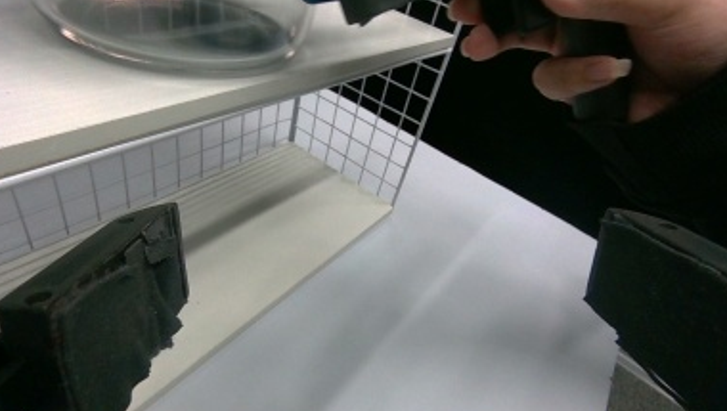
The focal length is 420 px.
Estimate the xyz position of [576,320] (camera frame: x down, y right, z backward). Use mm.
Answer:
(112, 207, -409)

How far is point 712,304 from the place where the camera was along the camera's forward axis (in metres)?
0.063

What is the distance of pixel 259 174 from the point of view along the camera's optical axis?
434 mm

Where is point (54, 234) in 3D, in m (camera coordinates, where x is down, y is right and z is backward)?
(0.023, -0.247, -0.320)

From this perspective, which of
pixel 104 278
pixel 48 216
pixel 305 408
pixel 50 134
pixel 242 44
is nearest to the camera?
pixel 104 278

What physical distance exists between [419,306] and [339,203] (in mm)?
134

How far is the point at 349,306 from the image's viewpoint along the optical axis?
352 mm

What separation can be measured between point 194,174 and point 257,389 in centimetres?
22.8

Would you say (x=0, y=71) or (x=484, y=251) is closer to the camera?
(x=0, y=71)

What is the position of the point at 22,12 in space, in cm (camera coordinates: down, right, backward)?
(-8.8, -15.6, -18.3)

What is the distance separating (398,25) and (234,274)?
0.236m

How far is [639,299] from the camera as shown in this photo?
75mm

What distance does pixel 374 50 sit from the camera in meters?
0.263

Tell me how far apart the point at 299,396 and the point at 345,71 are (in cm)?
21.6

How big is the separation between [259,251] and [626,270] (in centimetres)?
31.2

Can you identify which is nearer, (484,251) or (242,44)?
(242,44)

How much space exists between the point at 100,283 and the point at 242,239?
0.308 m

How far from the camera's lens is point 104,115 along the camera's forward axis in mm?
140

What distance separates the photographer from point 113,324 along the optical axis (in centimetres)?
6.3

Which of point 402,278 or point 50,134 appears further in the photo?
point 402,278

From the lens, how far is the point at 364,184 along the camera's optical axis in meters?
0.484

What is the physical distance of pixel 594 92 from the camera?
198 millimetres

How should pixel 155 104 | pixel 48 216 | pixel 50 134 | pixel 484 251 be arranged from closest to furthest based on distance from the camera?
pixel 50 134, pixel 155 104, pixel 48 216, pixel 484 251
